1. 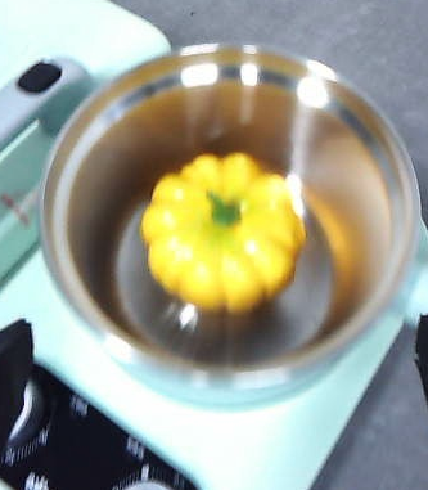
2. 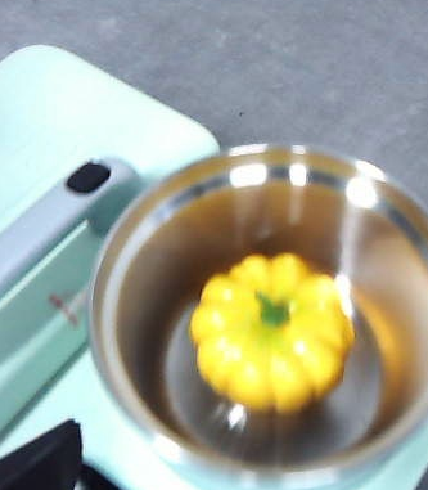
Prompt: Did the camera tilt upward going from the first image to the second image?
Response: Yes

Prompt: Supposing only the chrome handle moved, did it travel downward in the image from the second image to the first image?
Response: No

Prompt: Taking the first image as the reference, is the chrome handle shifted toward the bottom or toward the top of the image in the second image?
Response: Toward the bottom

